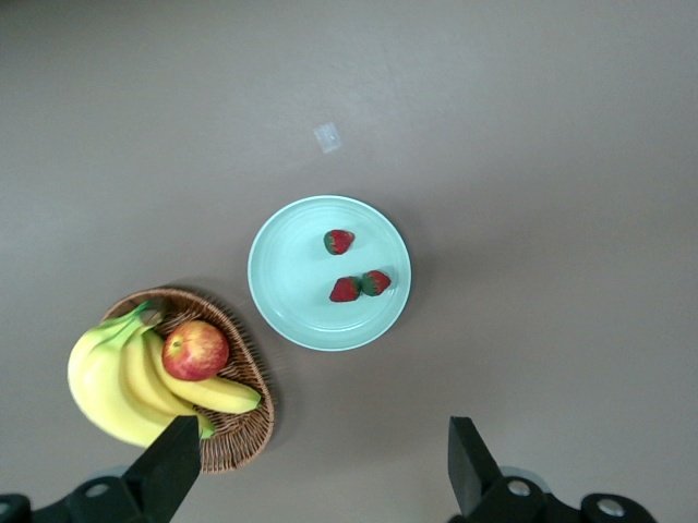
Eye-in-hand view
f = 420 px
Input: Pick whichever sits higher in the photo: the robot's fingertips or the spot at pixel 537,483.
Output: The robot's fingertips.
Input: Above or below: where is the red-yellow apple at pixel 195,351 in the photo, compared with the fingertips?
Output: Above.
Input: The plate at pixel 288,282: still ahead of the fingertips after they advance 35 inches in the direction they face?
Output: No.
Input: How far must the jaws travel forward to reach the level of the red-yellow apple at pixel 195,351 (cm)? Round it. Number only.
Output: 33
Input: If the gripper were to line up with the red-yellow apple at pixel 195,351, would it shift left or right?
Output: left
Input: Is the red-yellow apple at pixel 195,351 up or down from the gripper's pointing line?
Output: down
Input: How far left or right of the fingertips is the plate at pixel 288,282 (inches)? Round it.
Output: left by 3
